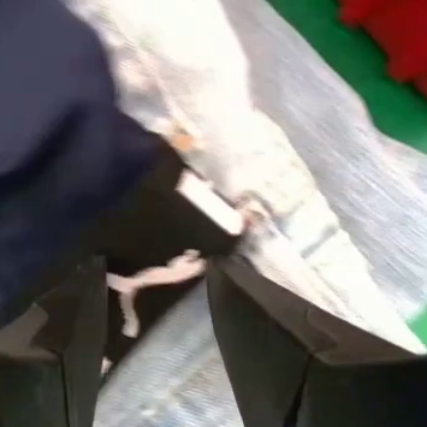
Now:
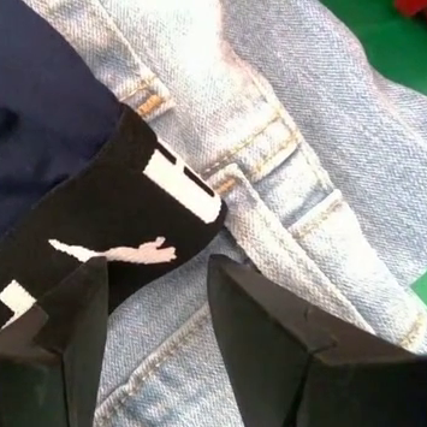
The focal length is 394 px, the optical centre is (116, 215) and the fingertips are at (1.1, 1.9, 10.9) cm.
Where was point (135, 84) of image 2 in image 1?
[168, 122]
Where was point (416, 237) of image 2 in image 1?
[414, 279]
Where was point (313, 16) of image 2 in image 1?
[322, 76]
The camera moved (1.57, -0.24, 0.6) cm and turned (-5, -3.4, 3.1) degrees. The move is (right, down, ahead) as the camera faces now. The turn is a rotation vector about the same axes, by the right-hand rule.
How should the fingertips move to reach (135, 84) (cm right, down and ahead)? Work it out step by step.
Match in image 1: (168, 122)
Lens distortion: small
Corrected for the turn = (168, 122) rotated by (5, 3.4, -3.1) degrees = (187, 80)
Disparity in x = 187 - 135 = 52 px
Pixels from centre = 187 - 116 = 71 px
Depth = (focal length · move right - pixels from centre · move ahead) / disparity = (394 · 1.57 - 71 · 0.6) / 52 = (618.58 - 42.6) / 52 = 575.98 / 52 = 11.1 cm
Right of the camera = (x - centre x) · depth / focal length = (135 - 116) · 11.1 / 394 = 0.5 cm
Down from the camera = (y - centre y) · depth / focal length = (84 - 215) · 11.1 / 394 = -3.7 cm
Offset = (right, down, depth) - fingertips = (0.5, -3.7, 11.1) - (1.1, 1.9, 10.9) = (-0.6, -5.6, 0.2) cm
Would the fingertips close on that exact spot? no
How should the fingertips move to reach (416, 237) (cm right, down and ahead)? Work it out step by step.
Match in image 1: (414, 279)
Lens distortion: small
Corrected for the turn = (414, 279) rotated by (5, 3.4, -3.1) degrees = (452, 229)
Disparity in x = 452 - 416 = 36 px
Pixels from centre = 452 - 116 = 336 px
Depth = (focal length · move right - pixels from centre · move ahead) / disparity = (394 · 1.57 - 336 · 0.6) / 36 = (618.58 - 201.6) / 36 = 416.98 / 36 = 11.6 cm
Right of the camera ≈ 9.0 cm
Down from the camera ≈ 0.7 cm
Offset = (right, down, depth) - fingertips = (9.0, 0.7, 11.6) - (1.1, 1.9, 10.9) = (7.9, -1.2, 0.7) cm
Would the fingertips close on that exact spot? no
